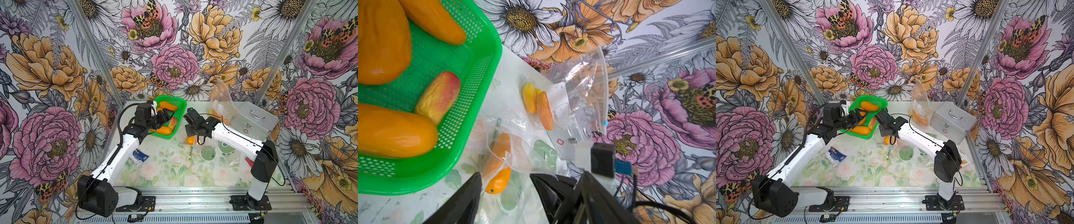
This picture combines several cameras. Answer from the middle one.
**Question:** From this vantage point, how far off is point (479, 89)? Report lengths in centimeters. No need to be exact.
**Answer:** 29 centimeters.

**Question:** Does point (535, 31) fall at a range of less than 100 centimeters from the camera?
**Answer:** Yes.

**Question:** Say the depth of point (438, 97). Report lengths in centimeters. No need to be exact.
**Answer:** 25 centimeters.

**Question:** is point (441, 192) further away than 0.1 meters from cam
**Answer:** Yes.

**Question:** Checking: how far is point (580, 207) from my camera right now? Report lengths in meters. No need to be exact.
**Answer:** 0.17 meters.

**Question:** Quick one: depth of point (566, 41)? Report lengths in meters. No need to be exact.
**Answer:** 0.52 meters.

